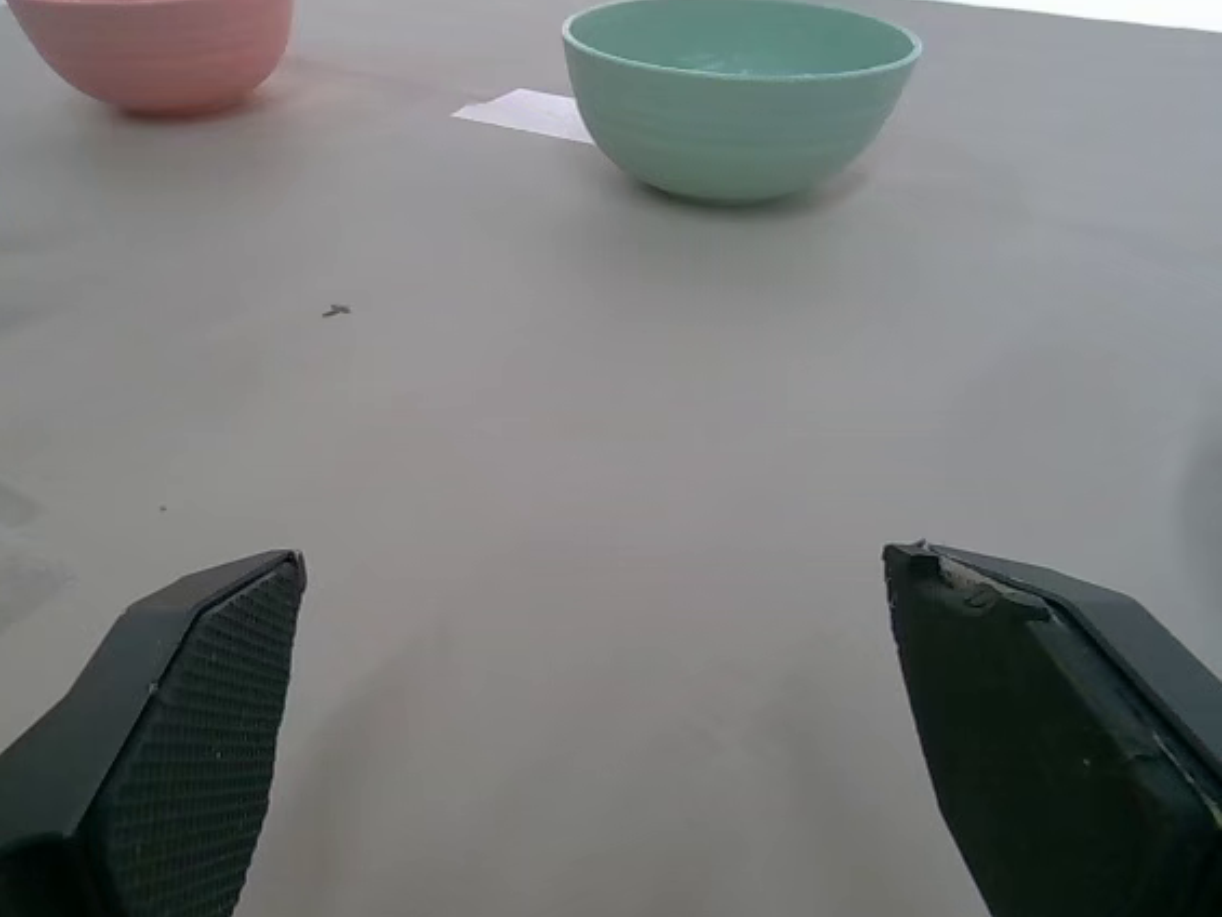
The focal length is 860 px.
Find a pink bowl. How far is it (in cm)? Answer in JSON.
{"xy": [152, 31], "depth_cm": 35.2}
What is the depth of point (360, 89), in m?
0.441
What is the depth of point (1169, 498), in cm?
19.3
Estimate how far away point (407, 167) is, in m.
0.354
